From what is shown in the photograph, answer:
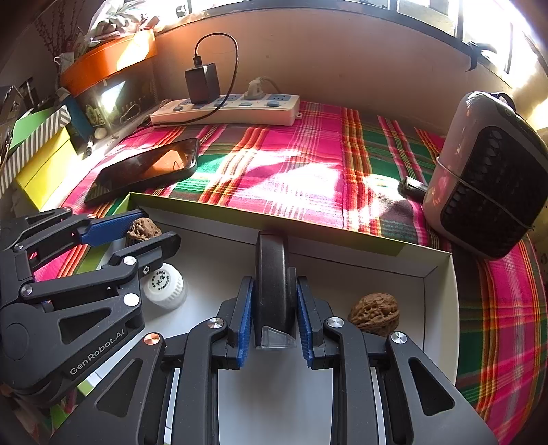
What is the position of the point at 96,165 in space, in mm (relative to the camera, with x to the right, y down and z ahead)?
(-301, -110, 254)

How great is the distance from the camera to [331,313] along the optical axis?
0.086 meters

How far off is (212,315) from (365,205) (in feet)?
0.492

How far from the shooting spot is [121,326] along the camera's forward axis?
6.2cm

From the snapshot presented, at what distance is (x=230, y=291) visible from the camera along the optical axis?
0.129 m

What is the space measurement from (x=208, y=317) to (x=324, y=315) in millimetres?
74

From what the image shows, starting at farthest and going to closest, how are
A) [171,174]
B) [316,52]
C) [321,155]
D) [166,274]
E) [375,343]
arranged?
[316,52]
[321,155]
[171,174]
[166,274]
[375,343]

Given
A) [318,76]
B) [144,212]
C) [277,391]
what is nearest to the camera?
[277,391]

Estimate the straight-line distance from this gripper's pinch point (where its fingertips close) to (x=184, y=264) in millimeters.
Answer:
67

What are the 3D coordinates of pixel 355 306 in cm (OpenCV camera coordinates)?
(4.5, 4.2, 10.4)

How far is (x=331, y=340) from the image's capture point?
7.2 cm

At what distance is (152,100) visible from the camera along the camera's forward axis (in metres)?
0.397

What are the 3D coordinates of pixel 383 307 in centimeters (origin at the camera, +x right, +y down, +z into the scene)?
(5.9, 4.1, 9.5)

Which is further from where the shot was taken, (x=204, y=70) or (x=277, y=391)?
(x=204, y=70)

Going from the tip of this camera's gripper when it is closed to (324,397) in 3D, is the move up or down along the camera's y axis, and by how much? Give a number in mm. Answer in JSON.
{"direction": "down", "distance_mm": 58}

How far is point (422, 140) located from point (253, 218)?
32.8cm

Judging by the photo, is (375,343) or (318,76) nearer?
(375,343)

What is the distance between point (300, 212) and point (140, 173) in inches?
7.21

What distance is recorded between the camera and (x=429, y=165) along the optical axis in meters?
0.217

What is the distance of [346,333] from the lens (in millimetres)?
70

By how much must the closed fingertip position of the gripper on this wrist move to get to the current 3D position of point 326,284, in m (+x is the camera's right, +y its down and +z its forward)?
(0.034, -0.002, 0.000)

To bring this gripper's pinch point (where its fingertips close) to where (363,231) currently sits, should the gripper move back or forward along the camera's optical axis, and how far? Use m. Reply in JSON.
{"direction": "forward", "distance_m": 0.027}

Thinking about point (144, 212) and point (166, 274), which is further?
point (144, 212)

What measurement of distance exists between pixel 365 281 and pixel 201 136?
0.268 m

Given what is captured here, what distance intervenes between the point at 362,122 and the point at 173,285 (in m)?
0.332

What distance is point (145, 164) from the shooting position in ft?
0.694

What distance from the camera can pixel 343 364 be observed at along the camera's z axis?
56 mm
